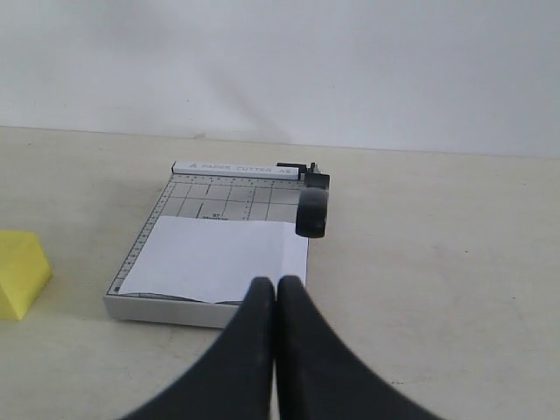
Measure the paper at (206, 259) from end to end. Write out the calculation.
True size ≈ 17.1 cm
Opposite edges: (138, 256), (306, 265)
Size in the image = sqrt((306 - 138)^2 + (265 - 256)^2) = 168 px
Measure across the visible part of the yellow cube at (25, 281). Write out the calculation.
True size ≈ 7.9 cm
Opposite edges: (25, 232), (25, 312)
Size in the image = 312 - 232 = 80 px
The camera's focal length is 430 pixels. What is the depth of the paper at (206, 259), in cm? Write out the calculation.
Distance from the camera = focal length * true size / size in the image = 430 * 17.1 / 168 = 43.8 cm
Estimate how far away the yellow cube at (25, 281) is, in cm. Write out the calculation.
Distance from the camera = focal length * true size / size in the image = 430 * 7.9 / 80 = 42.5 cm
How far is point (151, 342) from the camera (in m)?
0.402
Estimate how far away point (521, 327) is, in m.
0.416
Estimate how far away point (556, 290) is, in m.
0.453
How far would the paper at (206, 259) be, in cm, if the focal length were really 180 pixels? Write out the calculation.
Distance from the camera = focal length * true size / size in the image = 180 * 17.1 / 168 = 18.3 cm
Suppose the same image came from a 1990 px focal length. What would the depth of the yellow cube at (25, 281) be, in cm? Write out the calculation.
Distance from the camera = focal length * true size / size in the image = 1990 * 7.9 / 80 = 196.5 cm
